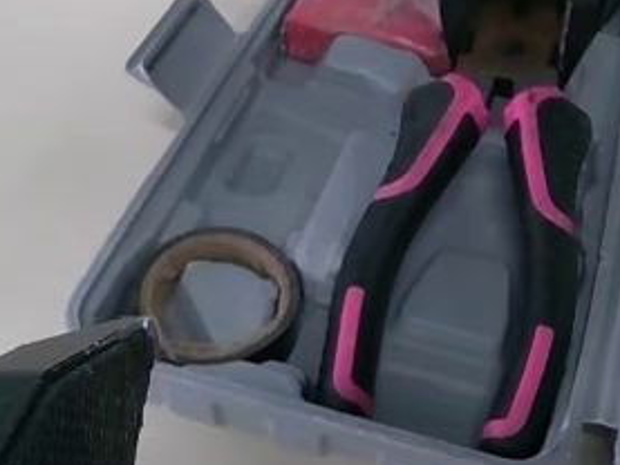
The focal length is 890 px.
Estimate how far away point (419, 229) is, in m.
0.243
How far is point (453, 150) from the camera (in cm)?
23.3
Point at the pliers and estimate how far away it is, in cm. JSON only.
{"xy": [513, 59], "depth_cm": 24.6}
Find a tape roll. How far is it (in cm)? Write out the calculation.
Location: (245, 249)
Edge pixels: (137, 296), (301, 296)
Span in pixels = 301 - 137 = 164 px
Physical span ≈ 4.0 cm
Distance from the camera = focal length · physical span / span in pixels = 890 · 4.0 / 164 = 21.7 cm
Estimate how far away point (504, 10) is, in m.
0.252
